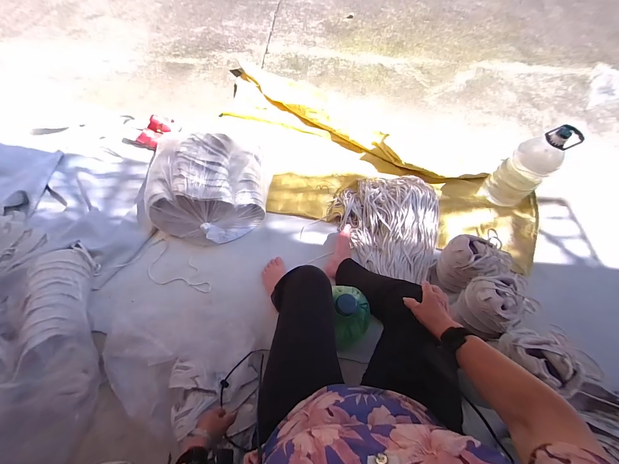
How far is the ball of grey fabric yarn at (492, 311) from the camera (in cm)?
72.6
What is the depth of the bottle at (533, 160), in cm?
110.8
